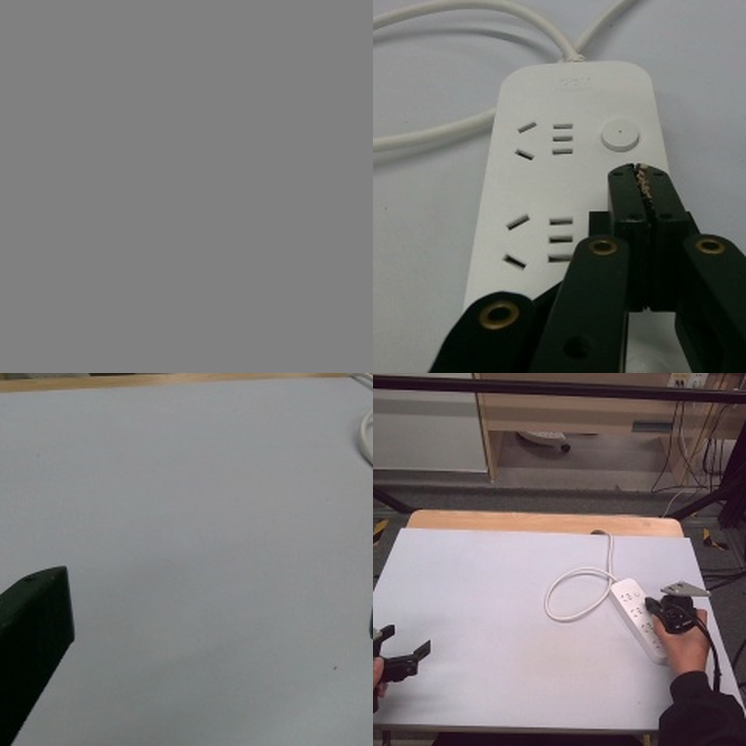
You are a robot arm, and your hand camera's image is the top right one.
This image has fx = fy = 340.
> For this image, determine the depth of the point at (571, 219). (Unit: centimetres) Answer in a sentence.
The depth of the point at (571, 219) is 10.7 centimetres.
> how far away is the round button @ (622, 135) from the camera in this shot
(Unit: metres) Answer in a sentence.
Looking through the camera, the round button @ (622, 135) is about 0.119 metres away.
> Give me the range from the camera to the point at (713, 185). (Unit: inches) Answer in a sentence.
Measured from the camera, the point at (713, 185) is 5.5 inches away.
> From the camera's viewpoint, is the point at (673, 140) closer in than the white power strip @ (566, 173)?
No.
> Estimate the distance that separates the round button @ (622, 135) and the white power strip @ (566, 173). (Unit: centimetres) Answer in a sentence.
In the real scene, the round button @ (622, 135) and the white power strip @ (566, 173) are separated by 2.4 centimetres, point to point.
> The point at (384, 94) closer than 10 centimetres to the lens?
No.
